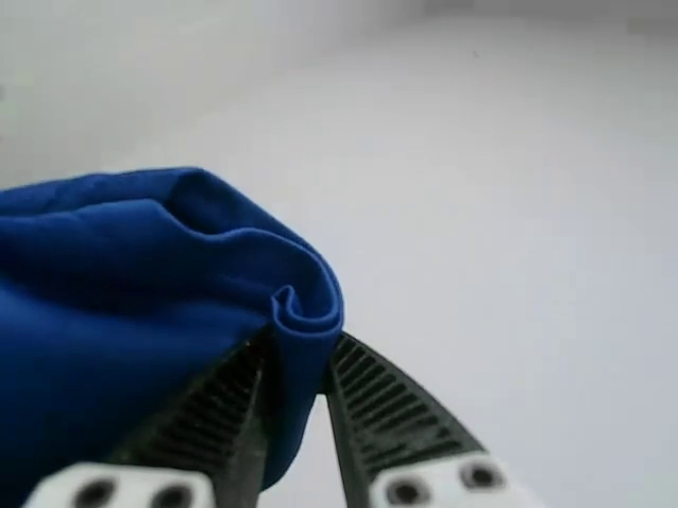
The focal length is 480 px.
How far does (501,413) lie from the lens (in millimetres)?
345

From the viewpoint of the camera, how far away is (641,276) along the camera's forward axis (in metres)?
0.391

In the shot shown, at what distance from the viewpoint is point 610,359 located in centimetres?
36.1

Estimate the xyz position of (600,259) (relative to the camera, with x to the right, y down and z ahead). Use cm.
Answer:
(22.1, 0.9, 40.2)

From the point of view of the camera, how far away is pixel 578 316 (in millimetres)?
381

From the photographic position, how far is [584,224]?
0.431 m

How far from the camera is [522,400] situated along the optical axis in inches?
13.69

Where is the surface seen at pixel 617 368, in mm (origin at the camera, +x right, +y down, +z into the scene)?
(208, 88, 355)

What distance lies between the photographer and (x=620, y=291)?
1.247ft

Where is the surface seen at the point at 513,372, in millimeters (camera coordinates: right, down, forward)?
(135, 93, 364)

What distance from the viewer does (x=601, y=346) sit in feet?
1.200

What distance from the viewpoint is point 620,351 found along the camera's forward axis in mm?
362
